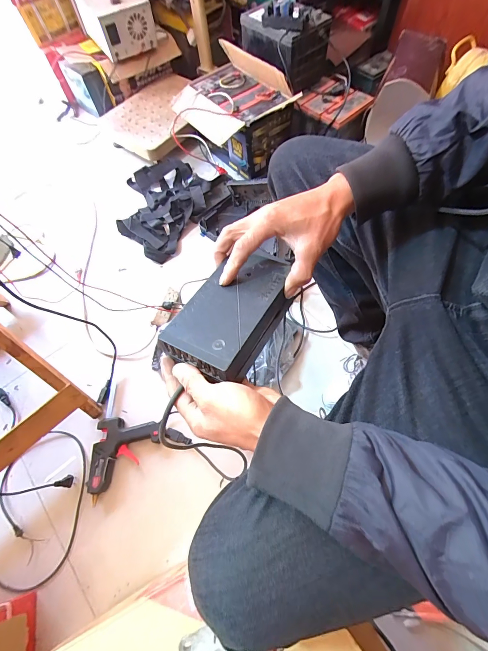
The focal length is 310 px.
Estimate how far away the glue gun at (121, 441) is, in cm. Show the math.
Endpoints: (113, 380), (94, 502)
Physical size ≈ 29.4 cm
Size in pixels = √((113 - 94)² + (502 - 380)²) = 123 px
Depth = focal length · physical size / size in pixels = 310 · 29.4 / 123 = 74.1 cm
